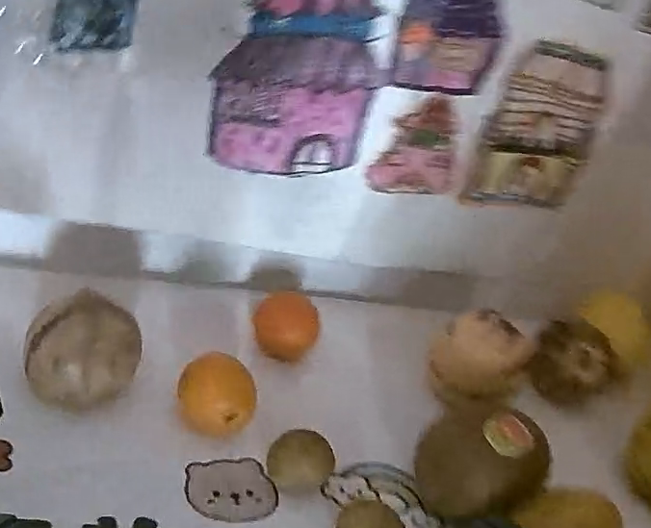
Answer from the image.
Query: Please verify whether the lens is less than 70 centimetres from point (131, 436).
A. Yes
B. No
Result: A.
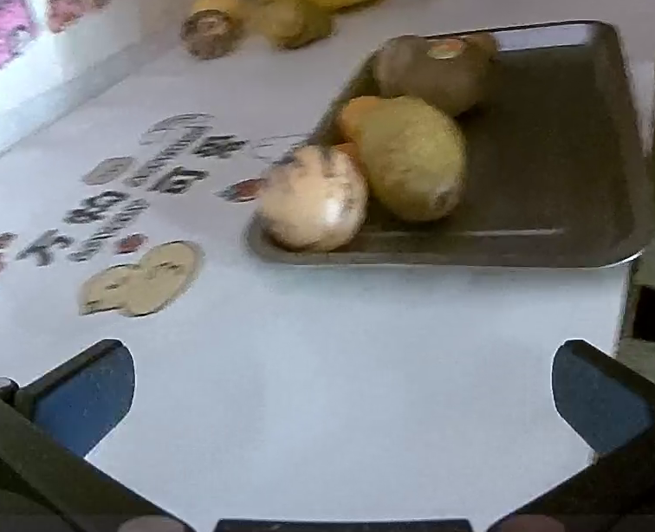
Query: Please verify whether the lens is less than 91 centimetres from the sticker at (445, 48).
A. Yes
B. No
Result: A.
